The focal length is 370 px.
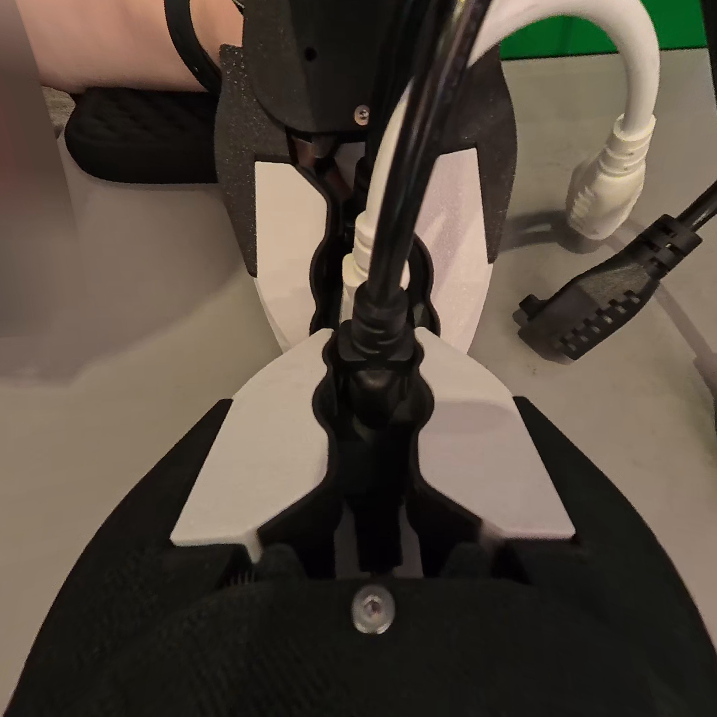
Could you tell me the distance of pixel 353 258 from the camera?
0.111 m

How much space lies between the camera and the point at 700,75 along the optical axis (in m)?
0.261

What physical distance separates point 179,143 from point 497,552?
0.260m

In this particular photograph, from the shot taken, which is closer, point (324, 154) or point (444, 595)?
point (444, 595)

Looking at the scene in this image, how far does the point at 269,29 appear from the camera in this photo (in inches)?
4.43

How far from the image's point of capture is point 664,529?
5.38 inches

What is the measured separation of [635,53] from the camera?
97mm

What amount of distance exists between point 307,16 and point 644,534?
15.6cm

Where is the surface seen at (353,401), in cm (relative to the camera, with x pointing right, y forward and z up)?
(-0.2, 12.6, -1.5)

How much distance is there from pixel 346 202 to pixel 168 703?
0.152 meters

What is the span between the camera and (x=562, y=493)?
0.069 m

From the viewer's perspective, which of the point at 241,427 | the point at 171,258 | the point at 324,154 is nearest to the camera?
the point at 241,427

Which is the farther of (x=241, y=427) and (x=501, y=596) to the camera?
(x=241, y=427)

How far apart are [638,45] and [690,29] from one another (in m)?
0.294

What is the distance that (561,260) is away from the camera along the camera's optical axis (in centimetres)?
19.4

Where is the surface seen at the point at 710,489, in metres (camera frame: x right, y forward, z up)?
(0.141, 0.141, -0.053)

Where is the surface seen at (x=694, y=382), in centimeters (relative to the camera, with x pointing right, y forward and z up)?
(15.4, 16.0, -1.1)

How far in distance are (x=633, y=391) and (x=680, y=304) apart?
0.060 metres

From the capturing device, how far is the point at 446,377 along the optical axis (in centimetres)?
10.1

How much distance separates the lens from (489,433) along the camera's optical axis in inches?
3.24

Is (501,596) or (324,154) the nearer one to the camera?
(501,596)

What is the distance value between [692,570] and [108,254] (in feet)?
1.006

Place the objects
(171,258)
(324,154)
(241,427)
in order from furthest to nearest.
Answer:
(171,258) > (324,154) > (241,427)
